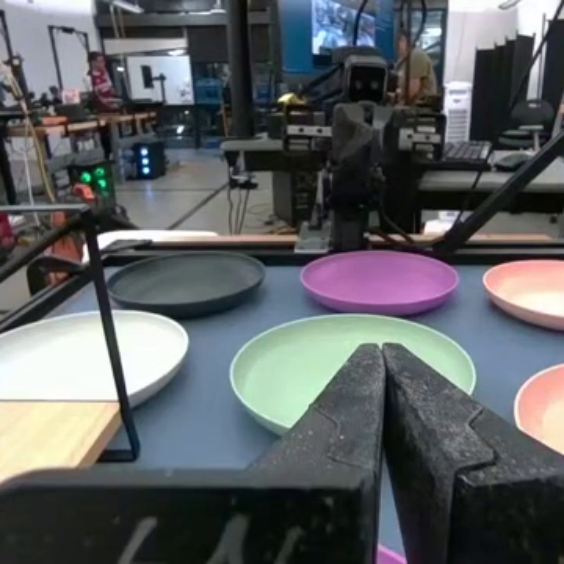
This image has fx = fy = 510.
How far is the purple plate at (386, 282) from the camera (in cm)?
63.2
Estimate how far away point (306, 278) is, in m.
0.641
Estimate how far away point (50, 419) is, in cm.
32.2
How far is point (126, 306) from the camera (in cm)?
56.5
